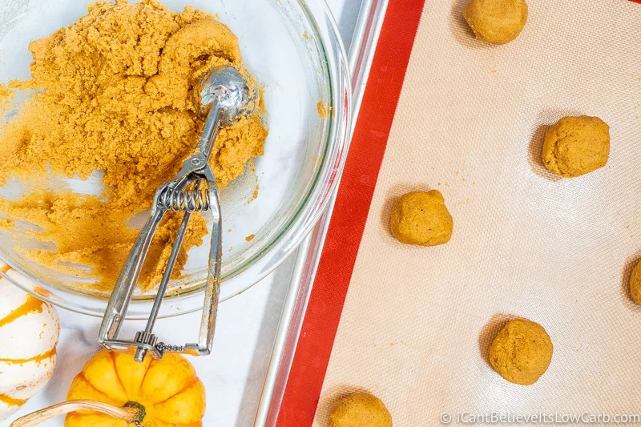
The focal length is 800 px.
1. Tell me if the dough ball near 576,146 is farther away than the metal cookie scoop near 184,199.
yes
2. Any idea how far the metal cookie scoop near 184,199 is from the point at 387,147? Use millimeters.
approximately 179 millimeters
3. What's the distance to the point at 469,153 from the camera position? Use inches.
approximately 21.2 inches
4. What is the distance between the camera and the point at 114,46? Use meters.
approximately 0.451 meters
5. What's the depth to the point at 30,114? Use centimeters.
approximately 47.4 centimeters
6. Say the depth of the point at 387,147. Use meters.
approximately 0.541 meters
